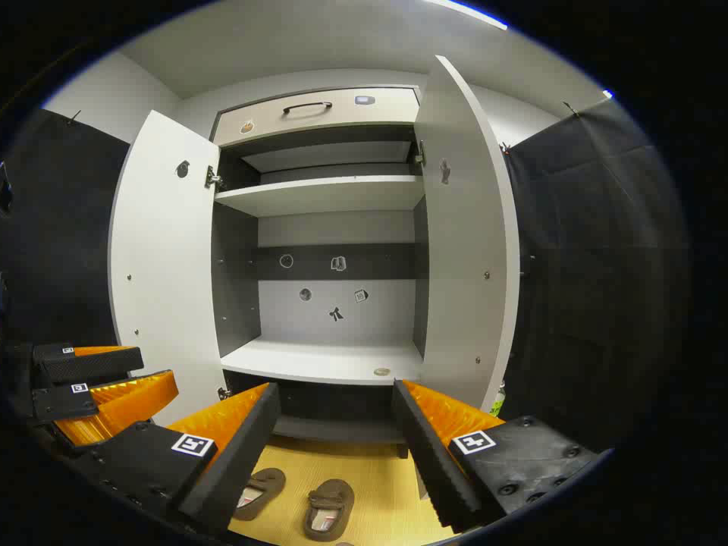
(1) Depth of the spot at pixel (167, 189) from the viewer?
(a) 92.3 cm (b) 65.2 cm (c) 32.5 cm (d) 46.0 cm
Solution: c
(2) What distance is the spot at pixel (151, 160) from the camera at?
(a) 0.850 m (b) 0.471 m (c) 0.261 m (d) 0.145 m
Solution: c
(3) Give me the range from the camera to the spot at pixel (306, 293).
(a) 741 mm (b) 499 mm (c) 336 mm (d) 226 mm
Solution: a
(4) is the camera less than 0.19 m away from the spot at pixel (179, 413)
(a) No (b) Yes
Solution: a
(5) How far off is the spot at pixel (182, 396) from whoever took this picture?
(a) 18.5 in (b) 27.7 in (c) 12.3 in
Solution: c
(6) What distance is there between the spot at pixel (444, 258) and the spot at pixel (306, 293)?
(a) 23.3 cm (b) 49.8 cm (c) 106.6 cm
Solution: b
